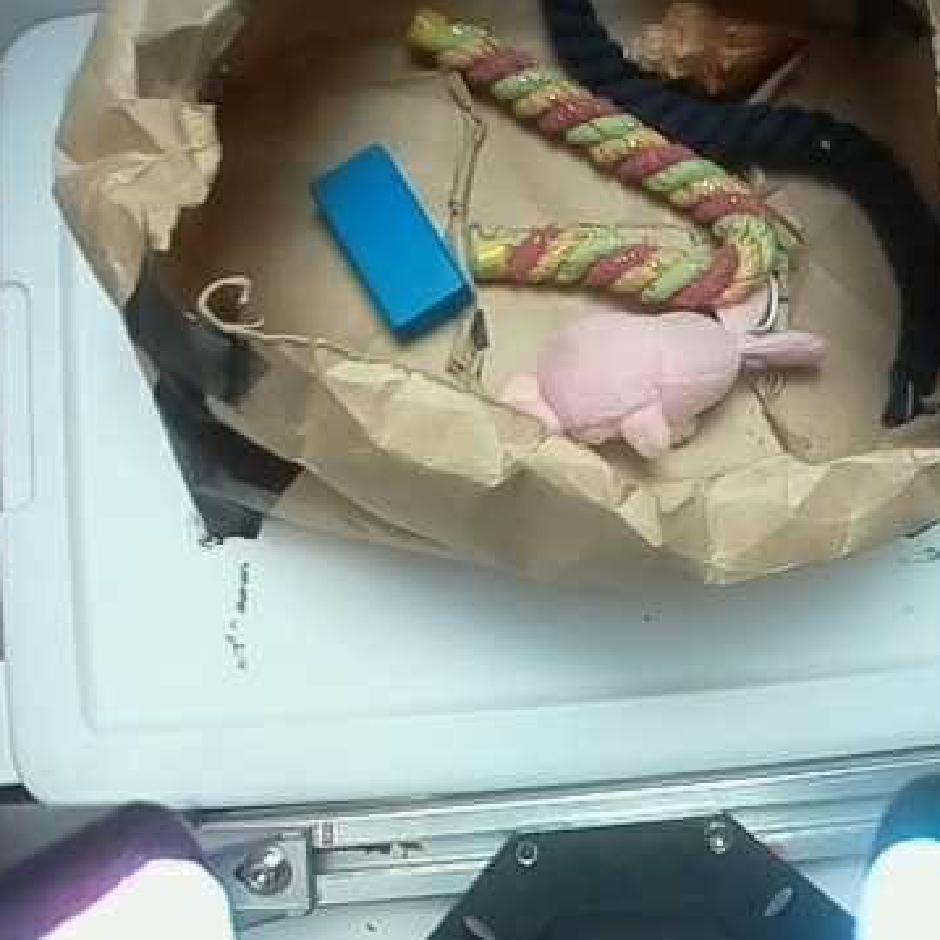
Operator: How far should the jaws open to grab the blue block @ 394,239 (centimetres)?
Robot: roughly 3.1 centimetres
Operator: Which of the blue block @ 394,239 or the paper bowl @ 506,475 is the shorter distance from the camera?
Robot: It's the paper bowl.
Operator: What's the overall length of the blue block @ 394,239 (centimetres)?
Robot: 6.7 centimetres end to end.
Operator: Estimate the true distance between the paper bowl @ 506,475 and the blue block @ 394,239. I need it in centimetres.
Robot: About 13.6 centimetres, straight-line.
